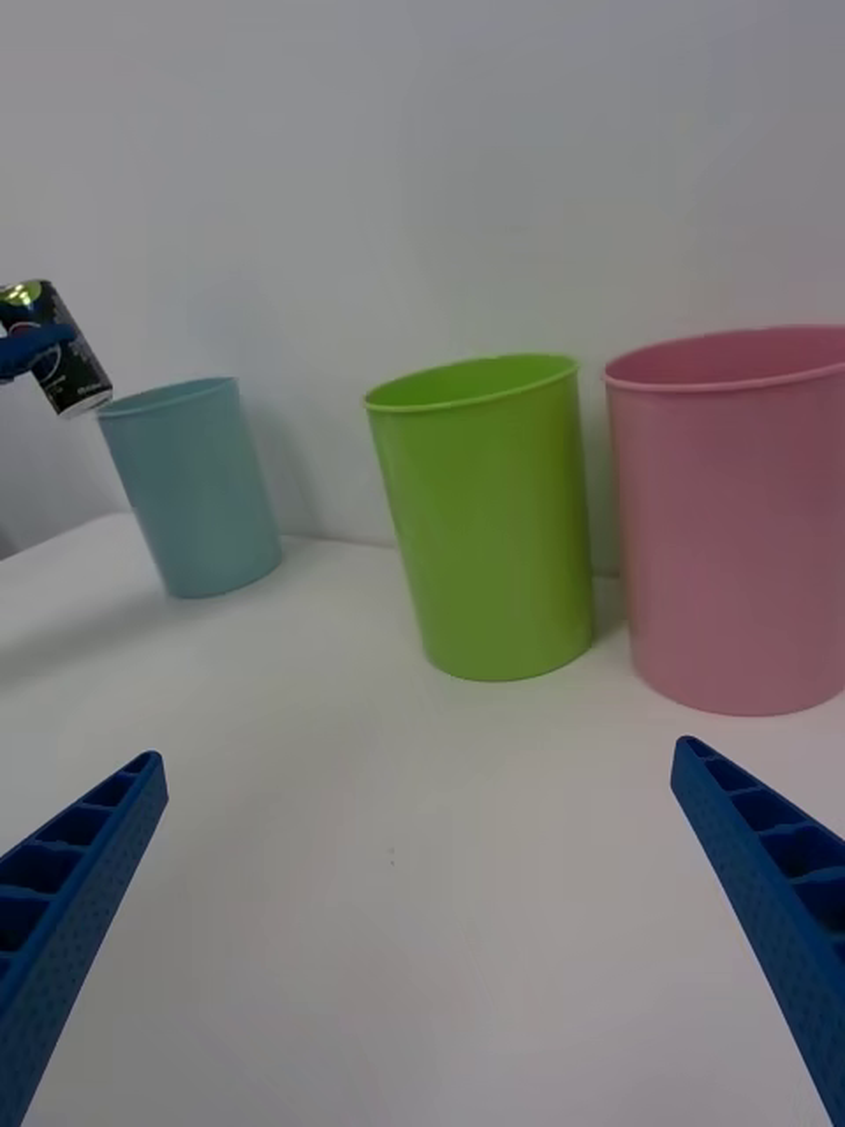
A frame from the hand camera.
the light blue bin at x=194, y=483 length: 25.8 cm.
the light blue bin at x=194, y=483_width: 14.1 cm.
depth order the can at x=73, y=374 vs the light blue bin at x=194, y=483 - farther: The light blue bin.
